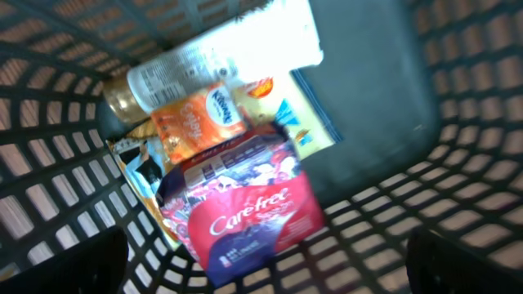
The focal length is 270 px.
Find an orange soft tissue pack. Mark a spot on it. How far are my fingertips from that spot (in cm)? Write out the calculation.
Where the fingertips would meet: at (260, 241), depth ≈ 9.5 cm
Orange soft tissue pack: at (198, 122), depth ≈ 23.6 cm
Forward = object depth - fingertip depth = 23.6 - 9.5 = 14.1 cm
Right of the fingertips ≈ -5.6 cm
Down from the fingertips ≈ -5.7 cm
Straight-line distance = √(forward² + right² + down²) = √(14.1² + (-5.6)² + (-5.7)²) = 16.2 cm
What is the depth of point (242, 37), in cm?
25.8
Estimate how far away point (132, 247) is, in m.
0.252
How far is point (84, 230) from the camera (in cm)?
20.8
